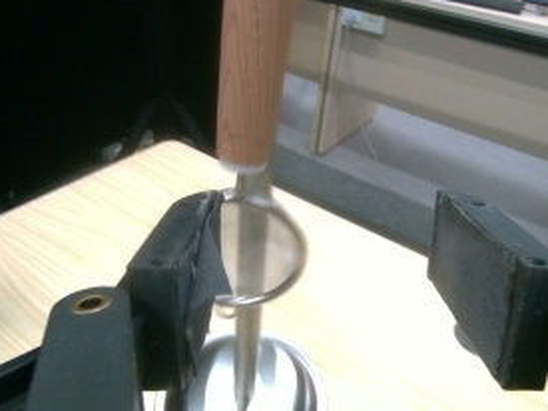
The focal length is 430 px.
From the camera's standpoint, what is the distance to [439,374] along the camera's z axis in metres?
0.416

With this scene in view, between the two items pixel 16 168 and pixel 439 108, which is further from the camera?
pixel 439 108

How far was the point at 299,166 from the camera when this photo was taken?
206.7cm

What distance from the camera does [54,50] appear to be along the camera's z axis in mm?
1260

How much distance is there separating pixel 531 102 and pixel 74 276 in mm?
1563

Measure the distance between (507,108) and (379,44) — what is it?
0.531 meters

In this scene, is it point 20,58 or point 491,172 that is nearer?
point 20,58

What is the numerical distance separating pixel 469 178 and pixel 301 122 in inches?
35.32

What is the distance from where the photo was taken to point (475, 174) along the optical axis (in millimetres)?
2124

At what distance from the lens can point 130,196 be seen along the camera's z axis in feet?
1.943

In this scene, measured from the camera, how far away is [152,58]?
151.3 cm

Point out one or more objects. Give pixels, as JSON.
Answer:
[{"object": "handle", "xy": [258, 54]}]

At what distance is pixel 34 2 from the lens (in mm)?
1154

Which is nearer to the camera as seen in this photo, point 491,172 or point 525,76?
point 525,76

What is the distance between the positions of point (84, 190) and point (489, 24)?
0.992m

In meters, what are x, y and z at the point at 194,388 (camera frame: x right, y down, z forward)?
(-0.069, 0.158, 0.381)

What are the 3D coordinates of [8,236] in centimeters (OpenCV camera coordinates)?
(-31.2, 3.6, 51.8)

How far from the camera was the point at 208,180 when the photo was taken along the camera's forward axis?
0.636 metres
